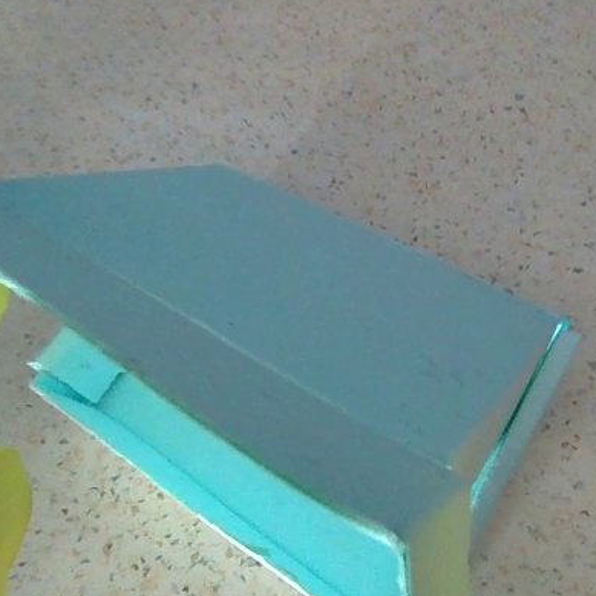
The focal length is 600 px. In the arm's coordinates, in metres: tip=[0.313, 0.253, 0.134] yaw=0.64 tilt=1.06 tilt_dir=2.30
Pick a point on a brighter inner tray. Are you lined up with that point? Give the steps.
Brighter inner tray: at (267, 527)
Where the gripper would land if lowered straight down: (385, 568)
Error right in the picture ≈ -0.038 m
Error up in the picture ≈ 0.014 m
Picture right, in the arm's axes = (cos(yaw), sin(yaw)) = (cos(0.64), sin(0.64)) = (0.802, 0.597)
Picture up, in the arm's axes = (-sin(yaw), cos(yaw)) = (-0.597, 0.802)
Move = error right × picture right + error up × picture up = -0.038 × (0.802, 0.597) + 0.014 × (-0.597, 0.802) = (-0.039, -0.011) m
Target = tip + move = (0.313, 0.253) + (-0.039, -0.011) = (0.274, 0.242) m
Distance to move = √((-0.039)² + (-0.011)²) = 0.041 m
Lined up (within 0.02 m)? 0.041 ≥ 0.02, so no
